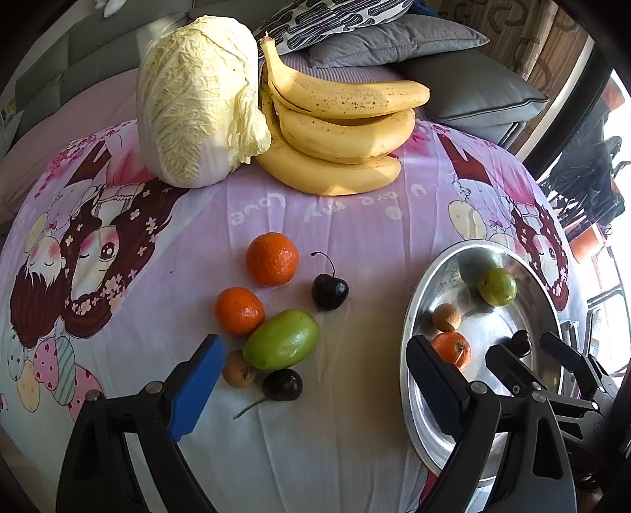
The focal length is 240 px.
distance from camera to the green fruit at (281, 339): 0.143 m
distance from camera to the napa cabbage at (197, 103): 0.119 m
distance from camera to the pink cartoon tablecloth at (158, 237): 0.193 m
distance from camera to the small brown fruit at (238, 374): 0.142 m
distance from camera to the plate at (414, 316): 0.158 m
